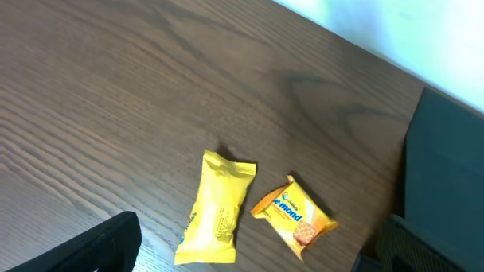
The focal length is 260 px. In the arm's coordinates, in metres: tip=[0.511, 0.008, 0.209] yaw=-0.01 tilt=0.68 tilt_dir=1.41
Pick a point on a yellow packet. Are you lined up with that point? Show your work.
Yellow packet: pixel (205, 246)
Where the gripper would land if it went straight down: (233, 203)
Gap right in the picture ≈ -0.028 m
Gap up in the picture ≈ -0.044 m
Picture right, in the arm's axes = (cos(yaw), sin(yaw)) = (cos(-0.01), sin(-0.01)) = (1.000, -0.010)
Picture up, in the arm's axes = (-sin(yaw), cos(yaw)) = (0.010, 1.000)
Move = gap right × picture right + gap up × picture up = -0.028 × (1.000, -0.010) + (-0.044) × (0.010, 1.000) = (-0.028, -0.044) m
Goal = tip + move = (0.511, 0.008) + (-0.028, -0.044) = (0.483, -0.036) m
Length of the move = √((-0.028)² + (-0.044)²) = 0.052 m
Lined up (within 0.02 m)? 0.052 ≥ 0.02, so no
